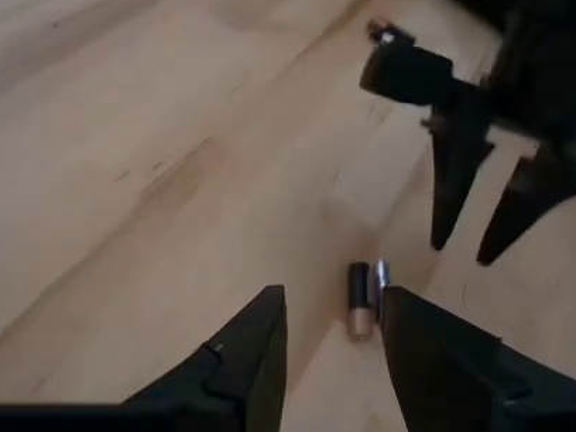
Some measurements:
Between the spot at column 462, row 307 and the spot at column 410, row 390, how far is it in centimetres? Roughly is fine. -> About 26 centimetres
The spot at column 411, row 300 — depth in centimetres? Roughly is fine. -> About 9 centimetres
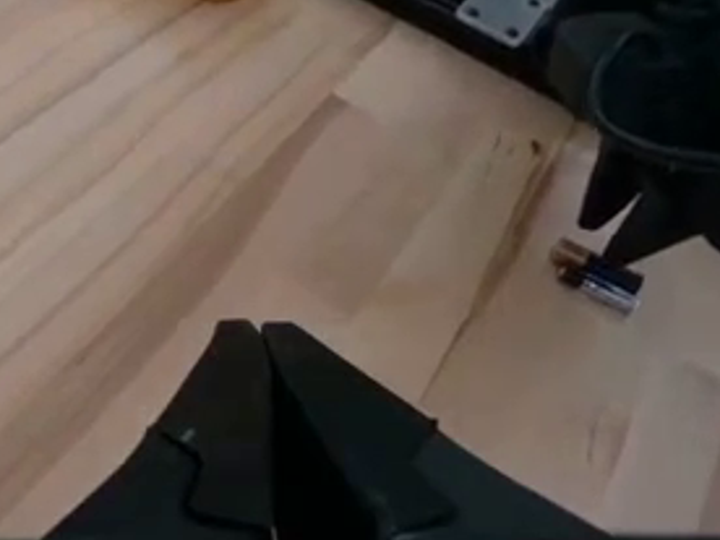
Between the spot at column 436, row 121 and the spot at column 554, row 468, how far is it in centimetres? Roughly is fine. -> About 24 centimetres
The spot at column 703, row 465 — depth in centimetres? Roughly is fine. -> About 46 centimetres
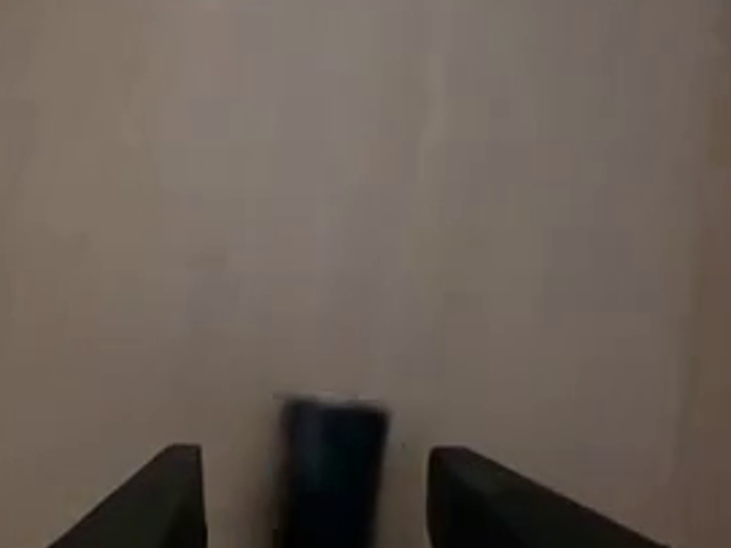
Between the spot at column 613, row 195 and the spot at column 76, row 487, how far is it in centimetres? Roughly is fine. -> About 9 centimetres
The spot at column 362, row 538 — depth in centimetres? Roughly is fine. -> About 11 centimetres
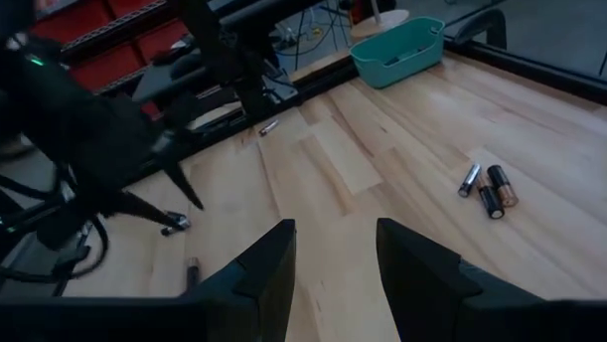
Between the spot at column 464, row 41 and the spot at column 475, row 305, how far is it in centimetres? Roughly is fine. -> About 60 centimetres
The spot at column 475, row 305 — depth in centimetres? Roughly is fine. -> About 5 centimetres
